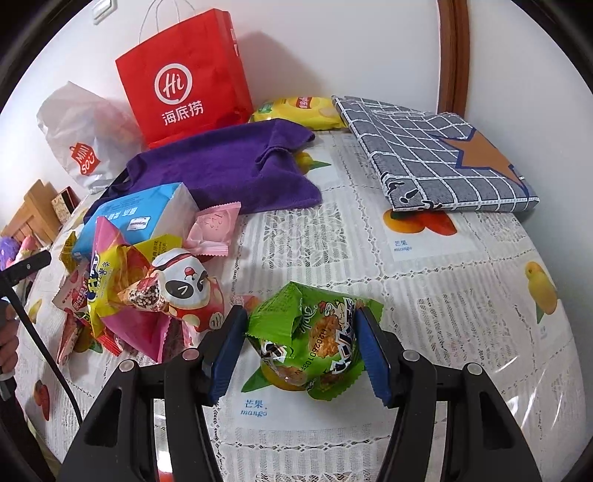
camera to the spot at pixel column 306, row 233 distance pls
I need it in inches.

~8.4 inches

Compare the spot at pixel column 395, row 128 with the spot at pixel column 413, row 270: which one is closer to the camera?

The spot at pixel column 413, row 270

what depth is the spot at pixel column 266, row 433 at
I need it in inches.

~4.2 inches

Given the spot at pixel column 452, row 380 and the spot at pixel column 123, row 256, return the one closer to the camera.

The spot at pixel column 452, row 380

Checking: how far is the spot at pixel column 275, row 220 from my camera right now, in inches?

~9.1 inches

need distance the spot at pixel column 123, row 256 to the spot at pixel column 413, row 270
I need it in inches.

~8.9 inches

